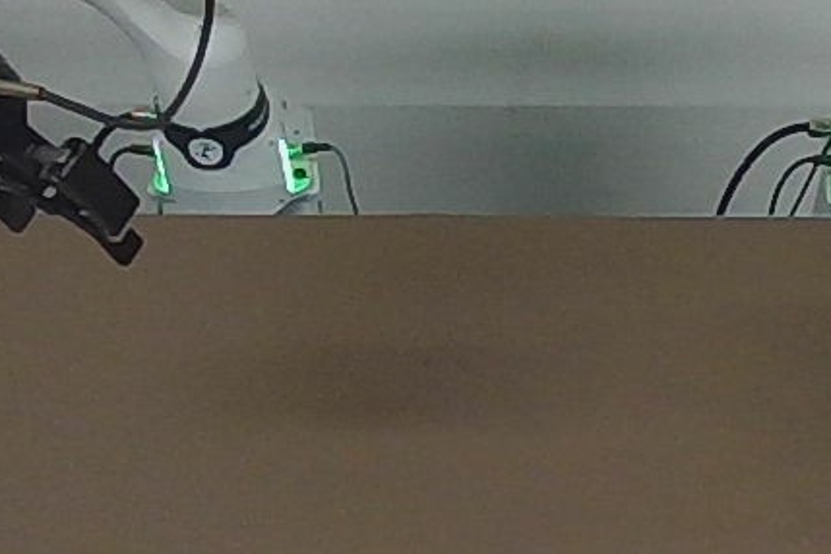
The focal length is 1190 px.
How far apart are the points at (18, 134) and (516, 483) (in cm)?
51.2
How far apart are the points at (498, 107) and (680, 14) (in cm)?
33.1
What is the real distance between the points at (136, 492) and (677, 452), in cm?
47.6
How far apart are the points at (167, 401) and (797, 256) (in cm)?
63.4
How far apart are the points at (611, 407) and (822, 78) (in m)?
1.023
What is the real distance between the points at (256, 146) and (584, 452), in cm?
56.1
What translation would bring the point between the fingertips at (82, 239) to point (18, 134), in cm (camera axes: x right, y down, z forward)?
1.0, -3.9, -11.6
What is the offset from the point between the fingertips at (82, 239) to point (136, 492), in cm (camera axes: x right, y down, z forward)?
-5.5, 17.9, 25.9
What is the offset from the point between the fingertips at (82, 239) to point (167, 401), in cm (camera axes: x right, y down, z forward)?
-4.6, 9.8, 31.6
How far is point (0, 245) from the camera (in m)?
1.210
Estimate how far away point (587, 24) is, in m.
1.805
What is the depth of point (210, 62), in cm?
121.5
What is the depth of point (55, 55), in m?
1.828
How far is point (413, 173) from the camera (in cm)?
204.4
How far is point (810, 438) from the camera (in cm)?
107.9
